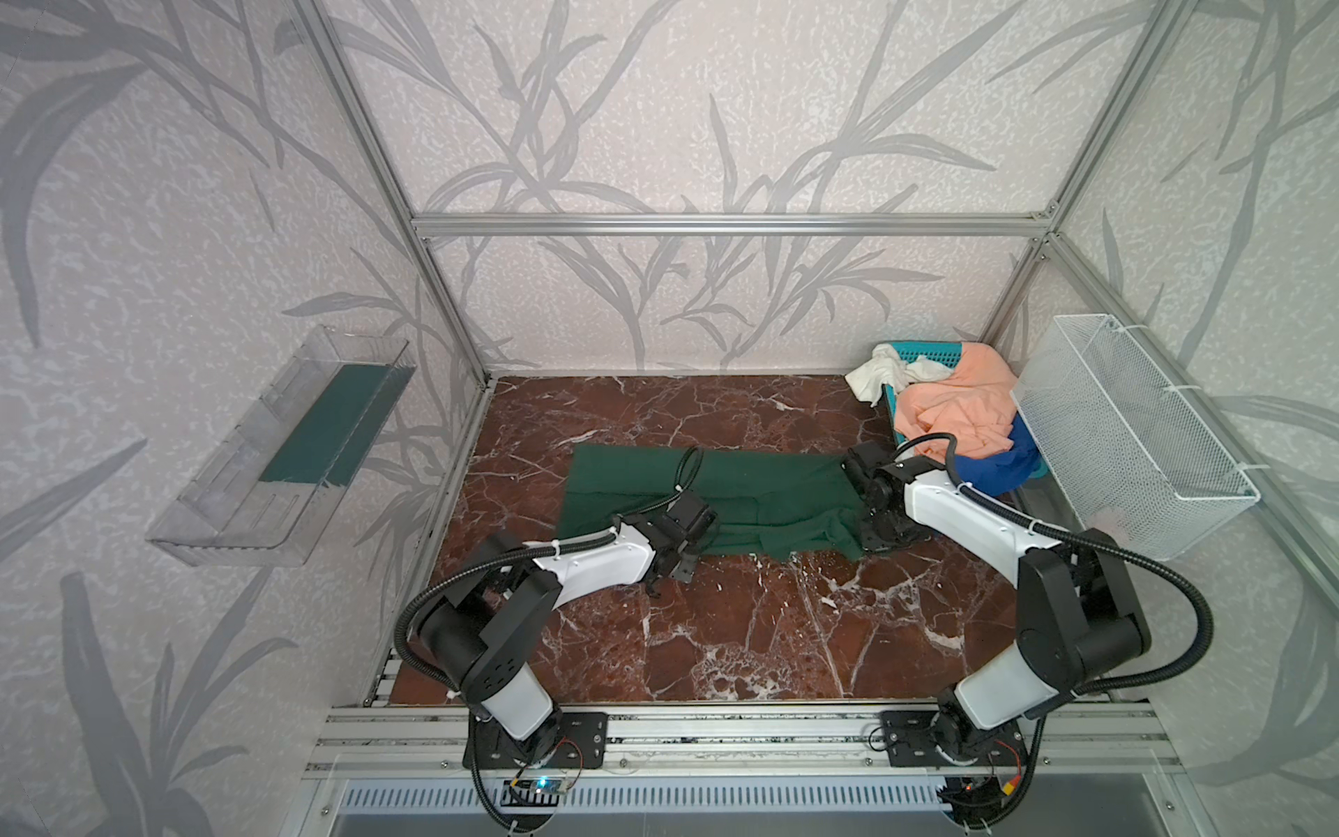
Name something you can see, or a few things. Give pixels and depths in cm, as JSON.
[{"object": "aluminium base rail", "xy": [680, 741], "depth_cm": 76.2}, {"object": "white t-shirt", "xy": [884, 372], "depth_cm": 109.4}, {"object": "right base wiring bundle", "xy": [987, 801], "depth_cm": 71.4}, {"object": "teal plastic laundry basket", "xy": [950, 352], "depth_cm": 116.7}, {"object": "aluminium frame crossbar", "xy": [997, 225], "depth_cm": 97.1}, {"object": "white wire mesh basket", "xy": [1148, 466], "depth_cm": 64.0}]
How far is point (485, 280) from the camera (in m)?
1.08
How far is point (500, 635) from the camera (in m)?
0.46
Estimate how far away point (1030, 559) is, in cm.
46.7
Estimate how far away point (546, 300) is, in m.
1.12
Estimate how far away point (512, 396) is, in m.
1.21
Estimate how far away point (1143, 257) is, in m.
0.80
